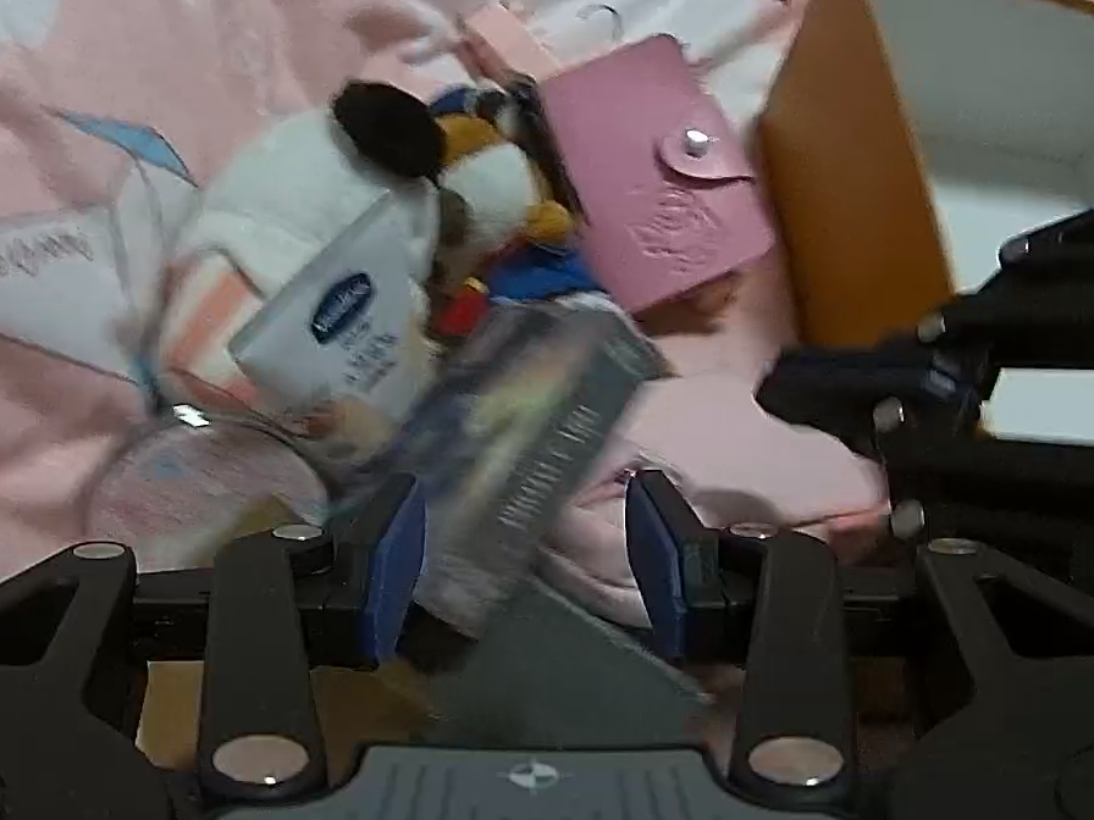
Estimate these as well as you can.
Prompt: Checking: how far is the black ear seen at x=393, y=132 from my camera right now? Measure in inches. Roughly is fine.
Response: The black ear seen at x=393, y=132 sits about 10 inches away.

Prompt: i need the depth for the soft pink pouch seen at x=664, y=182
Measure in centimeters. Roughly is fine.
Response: 36 centimeters, roughly.

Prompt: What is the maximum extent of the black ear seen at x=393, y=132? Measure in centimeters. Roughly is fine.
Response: It's about 4 centimeters long.

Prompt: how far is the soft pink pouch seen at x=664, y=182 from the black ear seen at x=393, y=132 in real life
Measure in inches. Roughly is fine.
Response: Straight line: 5 inches.

